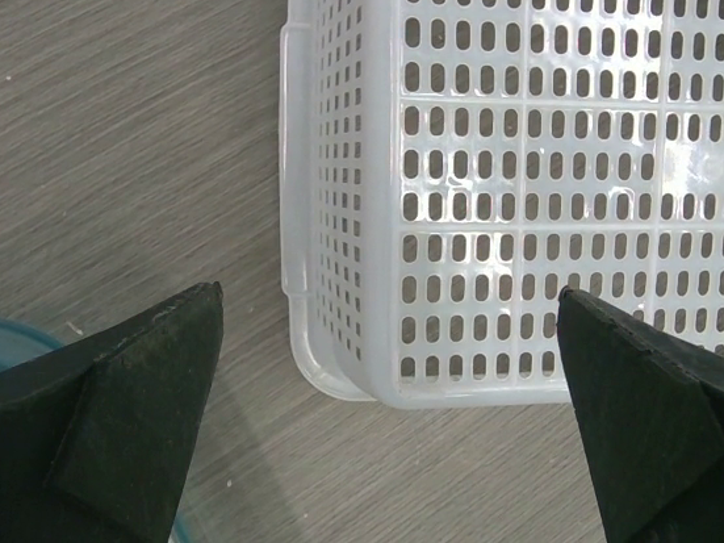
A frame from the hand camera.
[request] What's the distance to the white basket located at <616, 103> from the camera position?
[reply] Approx. 22.0 centimeters.
[request] Please report the left/right offset of the white basket located at <616, 103> from the gripper.
[reply] 8.8 centimeters right.
